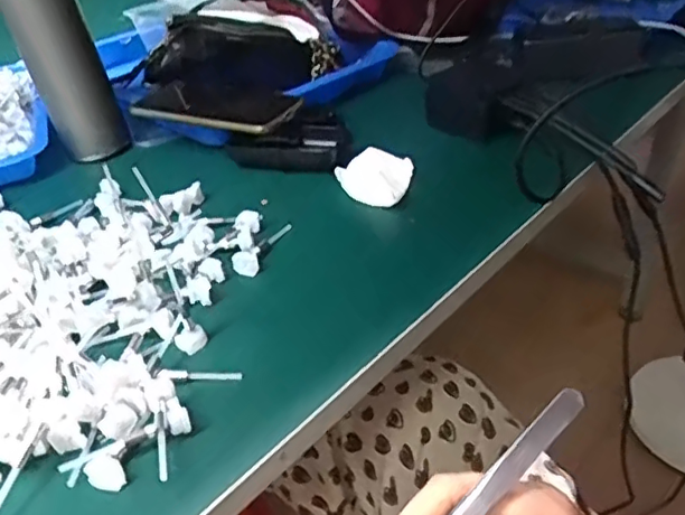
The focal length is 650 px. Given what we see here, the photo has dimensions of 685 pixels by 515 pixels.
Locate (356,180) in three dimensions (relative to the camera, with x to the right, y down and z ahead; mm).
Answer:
(12, -65, 550)

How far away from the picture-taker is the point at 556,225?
1.306 metres

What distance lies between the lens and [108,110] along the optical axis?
65.4 centimetres

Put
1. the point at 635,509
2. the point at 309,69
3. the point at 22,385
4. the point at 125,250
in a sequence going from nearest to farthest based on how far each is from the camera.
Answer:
the point at 22,385
the point at 125,250
the point at 309,69
the point at 635,509

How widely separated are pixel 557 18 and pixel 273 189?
1.428 ft

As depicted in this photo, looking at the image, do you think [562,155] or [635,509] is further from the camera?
[635,509]

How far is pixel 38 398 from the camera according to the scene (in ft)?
1.178

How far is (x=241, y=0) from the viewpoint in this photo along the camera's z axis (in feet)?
2.410

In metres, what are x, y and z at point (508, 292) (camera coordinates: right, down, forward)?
(0.378, 0.080, 1.487)

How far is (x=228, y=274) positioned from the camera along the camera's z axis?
47.3 cm

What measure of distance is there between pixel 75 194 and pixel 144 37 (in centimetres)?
37.3

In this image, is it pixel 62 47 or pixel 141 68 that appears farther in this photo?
pixel 141 68

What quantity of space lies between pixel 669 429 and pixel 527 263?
0.478m

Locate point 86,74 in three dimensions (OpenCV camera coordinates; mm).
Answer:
(-246, -176, 627)

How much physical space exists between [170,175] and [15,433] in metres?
0.307

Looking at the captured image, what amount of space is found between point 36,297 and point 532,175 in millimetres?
352

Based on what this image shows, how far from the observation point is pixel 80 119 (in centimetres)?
63.6

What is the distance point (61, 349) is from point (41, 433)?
56mm

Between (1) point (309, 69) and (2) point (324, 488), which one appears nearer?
(2) point (324, 488)

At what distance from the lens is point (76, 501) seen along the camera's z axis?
0.328 meters

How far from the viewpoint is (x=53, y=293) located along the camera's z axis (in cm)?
42.7

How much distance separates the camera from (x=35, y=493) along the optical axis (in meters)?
0.332

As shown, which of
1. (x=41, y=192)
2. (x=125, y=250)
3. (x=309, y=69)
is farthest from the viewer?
(x=309, y=69)
